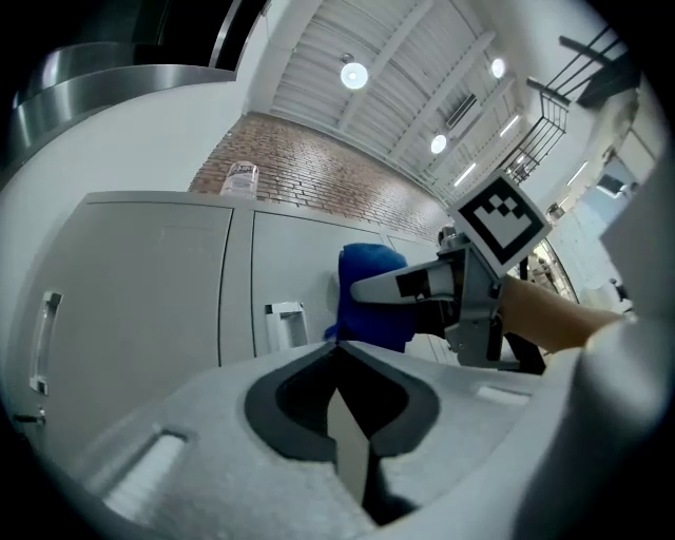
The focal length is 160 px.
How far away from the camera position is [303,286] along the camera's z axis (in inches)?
7.53

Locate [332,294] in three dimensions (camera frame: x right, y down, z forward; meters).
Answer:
(-0.006, 0.034, 0.205)

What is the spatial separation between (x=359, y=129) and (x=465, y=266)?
4378mm

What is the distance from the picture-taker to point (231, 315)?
5.23 inches

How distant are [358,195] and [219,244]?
158.9 cm

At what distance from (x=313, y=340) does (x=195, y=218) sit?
21.4cm

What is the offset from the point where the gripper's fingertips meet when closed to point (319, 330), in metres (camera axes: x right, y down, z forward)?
(-0.029, 0.016, 0.059)

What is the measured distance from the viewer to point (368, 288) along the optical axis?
0.529 feet

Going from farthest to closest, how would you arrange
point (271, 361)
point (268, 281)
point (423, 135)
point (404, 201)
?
point (423, 135)
point (404, 201)
point (268, 281)
point (271, 361)

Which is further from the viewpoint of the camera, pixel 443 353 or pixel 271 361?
pixel 443 353

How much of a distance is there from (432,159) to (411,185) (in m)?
1.315

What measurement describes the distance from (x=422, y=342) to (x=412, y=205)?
111.27 inches

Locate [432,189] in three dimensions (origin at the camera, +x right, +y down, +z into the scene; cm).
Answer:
(306.4, -255.2, 437.5)

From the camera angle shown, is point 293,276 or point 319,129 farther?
point 319,129

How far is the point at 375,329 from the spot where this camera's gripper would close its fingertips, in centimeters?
6.5

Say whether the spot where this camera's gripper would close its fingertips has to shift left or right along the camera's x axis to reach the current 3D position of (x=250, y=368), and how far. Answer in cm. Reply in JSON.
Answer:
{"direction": "left", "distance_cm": 5.1}

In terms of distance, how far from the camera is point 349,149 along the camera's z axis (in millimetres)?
2801

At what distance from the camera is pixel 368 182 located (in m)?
1.979

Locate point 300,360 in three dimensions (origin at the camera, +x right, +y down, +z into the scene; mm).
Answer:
(-20, 49, 78)

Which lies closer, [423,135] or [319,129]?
[319,129]

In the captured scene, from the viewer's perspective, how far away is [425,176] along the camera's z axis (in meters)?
4.099

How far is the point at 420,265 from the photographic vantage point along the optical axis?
127 millimetres

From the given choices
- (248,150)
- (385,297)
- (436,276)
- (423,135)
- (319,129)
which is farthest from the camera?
(423,135)

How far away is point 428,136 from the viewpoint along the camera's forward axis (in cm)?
323.9

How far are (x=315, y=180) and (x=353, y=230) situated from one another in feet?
4.091

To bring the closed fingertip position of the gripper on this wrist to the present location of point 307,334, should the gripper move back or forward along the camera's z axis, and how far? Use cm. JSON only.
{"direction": "forward", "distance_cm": 4.9}

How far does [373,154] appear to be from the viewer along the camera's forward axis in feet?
11.251
